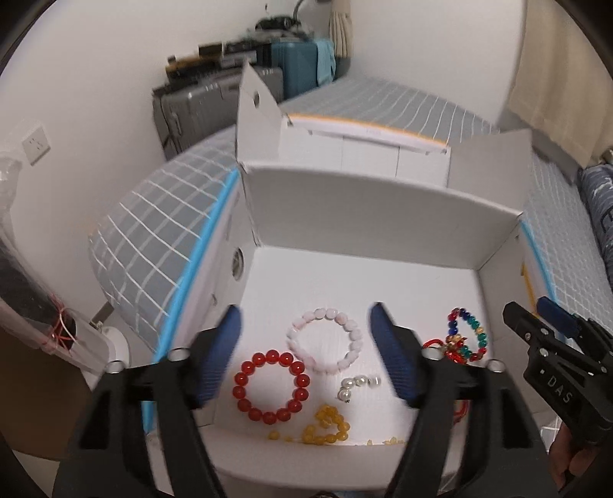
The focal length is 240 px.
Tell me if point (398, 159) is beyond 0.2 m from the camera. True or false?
true
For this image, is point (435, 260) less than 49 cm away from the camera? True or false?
true
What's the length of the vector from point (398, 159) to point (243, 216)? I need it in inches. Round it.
13 in
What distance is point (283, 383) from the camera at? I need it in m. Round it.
0.20 m
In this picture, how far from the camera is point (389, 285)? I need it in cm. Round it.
27 cm
